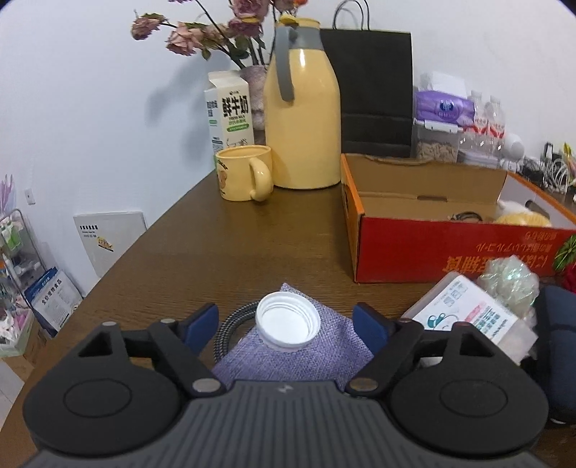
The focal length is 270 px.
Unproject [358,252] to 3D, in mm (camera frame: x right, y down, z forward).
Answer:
(62, 11, 227)

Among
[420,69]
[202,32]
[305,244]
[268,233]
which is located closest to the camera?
[305,244]

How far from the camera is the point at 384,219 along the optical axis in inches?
8.01

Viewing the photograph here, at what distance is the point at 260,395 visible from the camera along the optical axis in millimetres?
56

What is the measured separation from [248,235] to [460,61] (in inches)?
27.67

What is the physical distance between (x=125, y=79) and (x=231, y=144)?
19.72 inches

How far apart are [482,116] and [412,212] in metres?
0.455

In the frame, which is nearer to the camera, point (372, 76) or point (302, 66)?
point (302, 66)

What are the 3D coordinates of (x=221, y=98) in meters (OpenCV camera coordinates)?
(-0.125, -0.275, 0.459)

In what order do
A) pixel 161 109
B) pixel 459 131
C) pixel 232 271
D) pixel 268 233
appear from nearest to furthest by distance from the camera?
pixel 232 271 → pixel 268 233 → pixel 459 131 → pixel 161 109

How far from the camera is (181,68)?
591mm

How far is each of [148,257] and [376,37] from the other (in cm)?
58.4

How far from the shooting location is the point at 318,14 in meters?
0.483

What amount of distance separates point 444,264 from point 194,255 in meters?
0.270

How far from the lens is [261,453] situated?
38mm

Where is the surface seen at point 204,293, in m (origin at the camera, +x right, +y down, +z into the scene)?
(-0.079, 0.051, 0.247)

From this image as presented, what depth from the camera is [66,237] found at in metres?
0.973

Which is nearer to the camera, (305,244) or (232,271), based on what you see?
(232,271)

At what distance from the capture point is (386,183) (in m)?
0.410

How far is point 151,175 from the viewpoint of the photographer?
0.769 m

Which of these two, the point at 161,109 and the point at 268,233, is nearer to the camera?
the point at 268,233

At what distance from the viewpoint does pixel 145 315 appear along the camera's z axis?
22.0cm

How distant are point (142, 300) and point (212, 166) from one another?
56.7 cm
